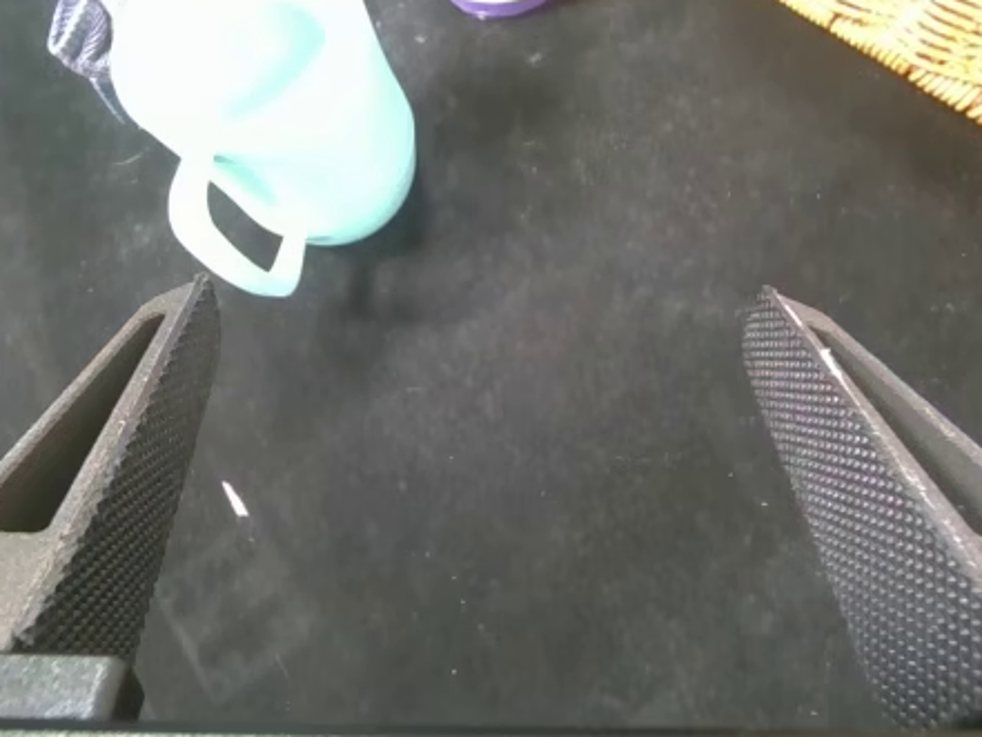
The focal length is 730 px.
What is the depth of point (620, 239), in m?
0.26
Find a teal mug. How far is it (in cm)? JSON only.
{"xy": [277, 101], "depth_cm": 20.7}
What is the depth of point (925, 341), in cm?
21.8
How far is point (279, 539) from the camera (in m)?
0.26
